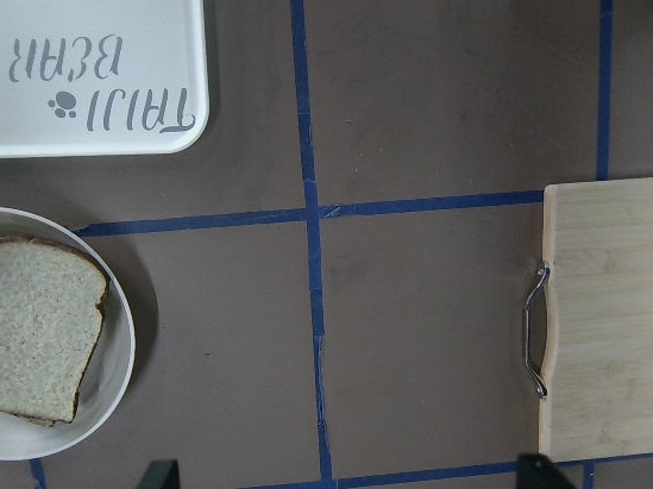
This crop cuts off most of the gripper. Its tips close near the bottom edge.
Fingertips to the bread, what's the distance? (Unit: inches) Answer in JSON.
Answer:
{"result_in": 12.8}
